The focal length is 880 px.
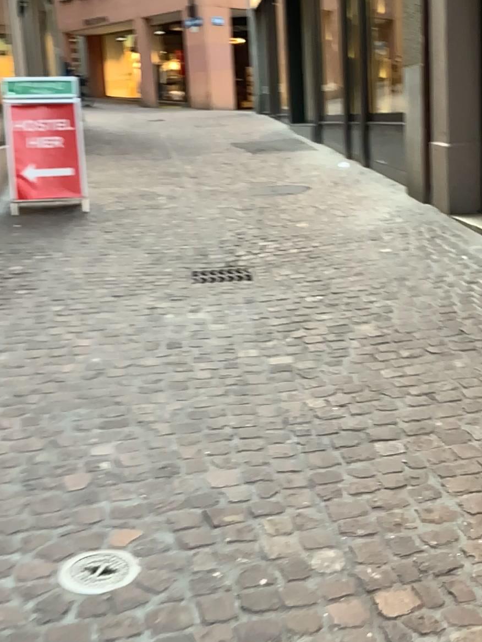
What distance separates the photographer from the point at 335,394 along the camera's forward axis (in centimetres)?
345

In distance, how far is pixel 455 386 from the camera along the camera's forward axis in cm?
344

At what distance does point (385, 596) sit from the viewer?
7.21ft

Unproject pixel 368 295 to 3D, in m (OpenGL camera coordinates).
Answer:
(0.69, 0.13, -4.69)

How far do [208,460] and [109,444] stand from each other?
1.24ft

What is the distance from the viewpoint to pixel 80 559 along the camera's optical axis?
2.41 m

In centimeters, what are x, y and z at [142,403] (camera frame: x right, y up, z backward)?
(-38, -32, -346)

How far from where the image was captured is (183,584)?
229cm

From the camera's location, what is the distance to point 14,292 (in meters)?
5.03

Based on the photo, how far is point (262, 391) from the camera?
3.54 metres

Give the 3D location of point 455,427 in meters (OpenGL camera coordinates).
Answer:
(0.75, -0.37, -3.08)

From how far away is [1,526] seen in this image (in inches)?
102

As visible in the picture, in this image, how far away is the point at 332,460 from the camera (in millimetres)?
2922
